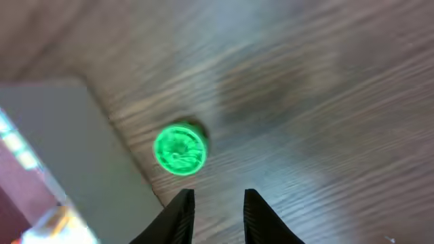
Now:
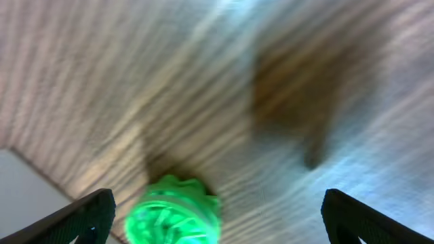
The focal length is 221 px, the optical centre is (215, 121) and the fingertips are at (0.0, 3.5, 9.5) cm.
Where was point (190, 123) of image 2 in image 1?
[206, 95]
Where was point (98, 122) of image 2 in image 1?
[154, 78]
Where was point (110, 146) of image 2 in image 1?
[154, 94]
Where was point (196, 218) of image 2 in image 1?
[200, 141]
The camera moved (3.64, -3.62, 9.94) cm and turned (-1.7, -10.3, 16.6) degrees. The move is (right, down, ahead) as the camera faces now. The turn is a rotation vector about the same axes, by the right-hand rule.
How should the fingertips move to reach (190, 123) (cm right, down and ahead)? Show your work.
Same point in image 1: (206, 95)
Lens distortion: small
Corrected for the turn = (206, 95) rotated by (1.7, 10.3, -16.6) degrees = (237, 86)
Disparity in x = 237 - 190 = 47 px
Pixels from centre = 237 - 215 = 22 px
Depth = (focal length · move right - pixels from centre · move ahead) / disparity = (221 · 3.64 - 22 · 9.94) / 47 = (804.44 - 218.68) / 47 = 585.76 / 47 = 12.5 cm
Right of the camera = (x - centre x) · depth / focal length = (190 - 215) · 12.5 / 221 = -1.4 cm
Down from the camera = (y - centre y) · depth / focal length = (123 - 121) · 12.5 / 221 = 0.1 cm
From the fingertips = (right, down, depth) - fingertips = (-1.4, 0.1, 12.5) - (0.0, 3.5, 9.5) = (-1.4, -3.4, 3.0) cm
If I closed now, would that point be between the fingertips? no
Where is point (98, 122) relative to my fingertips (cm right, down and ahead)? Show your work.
Same point in image 1: (154, 78)
Lens distortion: small
Corrected for the turn = (154, 78) rotated by (1.7, 10.3, -16.6) degrees = (184, 86)
Disparity in x = 184 - 98 = 86 px
Pixels from centre = 184 - 215 = -31 px
Depth = (focal length · move right - pixels from centre · move ahead) / disparity = (221 · 3.64 - (-31) · 9.94) / 86 = (804.44 - (-308.14)) / 86 = 1112.58 / 86 = 12.9 cm
Right of the camera = (x - centre x) · depth / focal length = (98 - 215) · 12.9 / 221 = -6.8 cm
Down from the camera = (y - centre y) · depth / focal length = (122 - 121) · 12.9 / 221 = 0.1 cm
From the fingertips = (right, down, depth) - fingertips = (-6.8, 0.1, 12.9) - (0.0, 3.5, 9.5) = (-6.8, -3.4, 3.4) cm
If I closed now, would that point be between the fingertips? no
